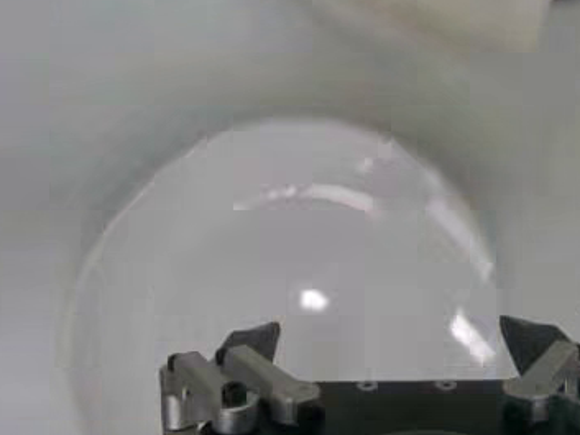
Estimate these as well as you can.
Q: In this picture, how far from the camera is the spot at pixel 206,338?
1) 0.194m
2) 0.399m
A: 2) 0.399m
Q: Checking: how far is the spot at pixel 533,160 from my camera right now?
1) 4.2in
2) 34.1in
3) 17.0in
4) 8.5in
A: 3) 17.0in
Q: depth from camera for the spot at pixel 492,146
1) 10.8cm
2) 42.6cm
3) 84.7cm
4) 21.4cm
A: 2) 42.6cm
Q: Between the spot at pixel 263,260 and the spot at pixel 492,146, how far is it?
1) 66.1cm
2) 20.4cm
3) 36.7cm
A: 2) 20.4cm
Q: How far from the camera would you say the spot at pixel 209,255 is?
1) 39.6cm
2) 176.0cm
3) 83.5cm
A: 1) 39.6cm
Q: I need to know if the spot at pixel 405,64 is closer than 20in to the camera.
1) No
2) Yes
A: 2) Yes
